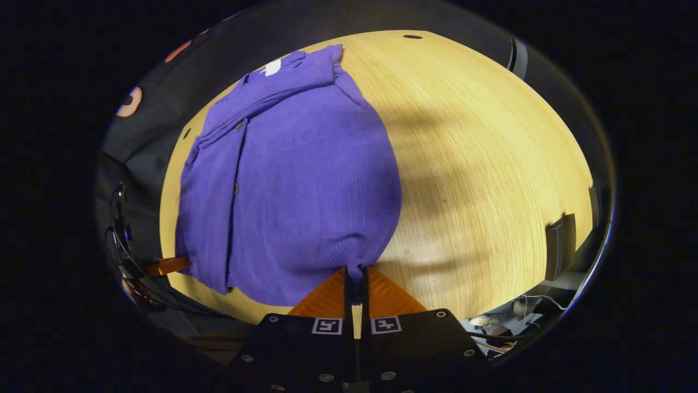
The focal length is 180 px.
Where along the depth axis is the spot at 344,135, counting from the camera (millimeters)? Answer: ~175 millimeters
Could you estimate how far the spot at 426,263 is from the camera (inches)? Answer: ~5.5 inches
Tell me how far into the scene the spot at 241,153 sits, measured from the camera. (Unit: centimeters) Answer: ~20.8 centimeters
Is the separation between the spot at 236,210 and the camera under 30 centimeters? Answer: yes
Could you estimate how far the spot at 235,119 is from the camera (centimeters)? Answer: ~22.0 centimeters
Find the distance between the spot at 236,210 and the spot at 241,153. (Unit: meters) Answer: ~0.097 meters
